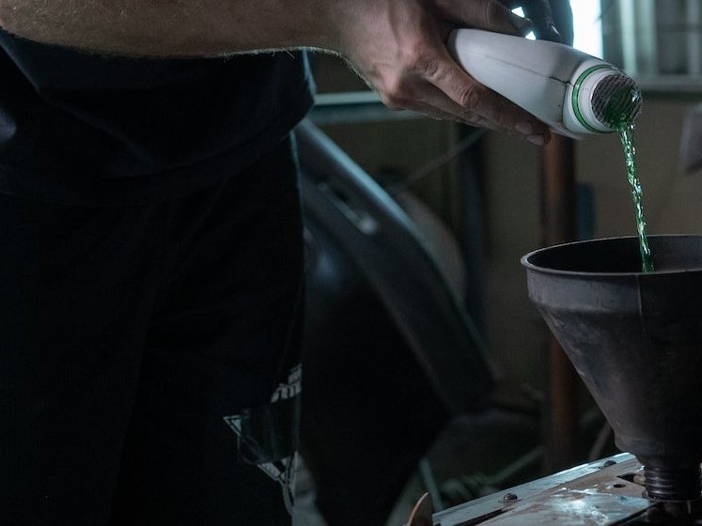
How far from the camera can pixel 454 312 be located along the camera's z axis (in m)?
2.52

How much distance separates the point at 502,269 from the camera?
13.5 ft

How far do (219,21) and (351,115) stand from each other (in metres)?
1.96

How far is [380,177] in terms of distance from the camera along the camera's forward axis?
429cm

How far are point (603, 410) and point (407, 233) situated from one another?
160 centimetres

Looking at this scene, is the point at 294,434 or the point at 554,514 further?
the point at 294,434

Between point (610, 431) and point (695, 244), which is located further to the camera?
point (610, 431)

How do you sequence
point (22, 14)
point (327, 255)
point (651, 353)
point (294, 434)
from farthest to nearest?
1. point (327, 255)
2. point (294, 434)
3. point (22, 14)
4. point (651, 353)

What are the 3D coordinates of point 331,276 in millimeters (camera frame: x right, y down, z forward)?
(-41, 28, 2446)

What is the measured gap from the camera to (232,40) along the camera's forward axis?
108 cm

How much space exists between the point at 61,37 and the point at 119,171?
172 mm

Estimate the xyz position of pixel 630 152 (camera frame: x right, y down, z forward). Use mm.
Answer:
(238, -94, 990)

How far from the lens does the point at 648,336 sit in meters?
0.87

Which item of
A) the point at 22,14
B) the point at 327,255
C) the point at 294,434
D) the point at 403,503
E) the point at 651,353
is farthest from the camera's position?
the point at 403,503

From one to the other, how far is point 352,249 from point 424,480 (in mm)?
689

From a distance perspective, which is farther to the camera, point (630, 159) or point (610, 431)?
point (610, 431)

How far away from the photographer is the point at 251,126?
4.32 ft

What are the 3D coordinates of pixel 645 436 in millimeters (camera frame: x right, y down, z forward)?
(238, 140, 937)

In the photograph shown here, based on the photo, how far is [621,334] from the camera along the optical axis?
885 millimetres

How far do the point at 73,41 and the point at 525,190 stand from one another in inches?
118

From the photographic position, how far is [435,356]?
2430 millimetres

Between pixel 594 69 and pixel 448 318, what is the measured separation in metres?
1.63

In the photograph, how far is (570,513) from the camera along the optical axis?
90 centimetres
